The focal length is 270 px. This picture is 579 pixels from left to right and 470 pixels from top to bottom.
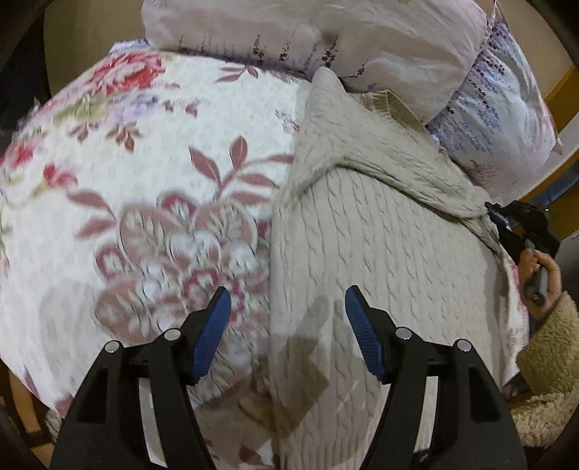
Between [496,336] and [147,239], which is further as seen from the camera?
[496,336]

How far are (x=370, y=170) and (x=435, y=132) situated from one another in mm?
309

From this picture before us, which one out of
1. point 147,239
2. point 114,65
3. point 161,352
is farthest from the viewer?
point 114,65

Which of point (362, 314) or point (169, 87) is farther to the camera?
point (169, 87)

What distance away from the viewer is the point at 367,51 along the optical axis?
0.286m

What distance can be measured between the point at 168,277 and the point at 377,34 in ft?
1.293

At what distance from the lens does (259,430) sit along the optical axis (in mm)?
125

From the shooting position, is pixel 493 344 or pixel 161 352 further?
pixel 493 344

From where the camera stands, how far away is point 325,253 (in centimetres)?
18.6

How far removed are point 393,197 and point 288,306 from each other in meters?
0.174

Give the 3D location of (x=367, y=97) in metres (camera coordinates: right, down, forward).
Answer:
(0.120, -0.231, 0.347)

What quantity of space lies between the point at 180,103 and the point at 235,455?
0.295 m

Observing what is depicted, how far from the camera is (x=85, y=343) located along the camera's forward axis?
0.351 feet

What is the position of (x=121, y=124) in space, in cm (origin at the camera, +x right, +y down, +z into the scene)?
(-15.5, -10.9, 17.8)

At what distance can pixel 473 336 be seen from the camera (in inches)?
8.91

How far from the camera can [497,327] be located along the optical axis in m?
0.259

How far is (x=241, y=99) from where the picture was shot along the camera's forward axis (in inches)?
9.55

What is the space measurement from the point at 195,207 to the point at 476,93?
0.515 metres

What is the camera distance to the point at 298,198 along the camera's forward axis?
200 millimetres

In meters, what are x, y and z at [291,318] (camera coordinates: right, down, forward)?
(0.000, 0.046, 0.153)

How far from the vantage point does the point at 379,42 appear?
0.887 feet

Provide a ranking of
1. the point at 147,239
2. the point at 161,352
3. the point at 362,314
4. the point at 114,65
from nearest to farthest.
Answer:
1. the point at 161,352
2. the point at 362,314
3. the point at 147,239
4. the point at 114,65

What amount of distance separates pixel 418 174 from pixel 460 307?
0.175 metres
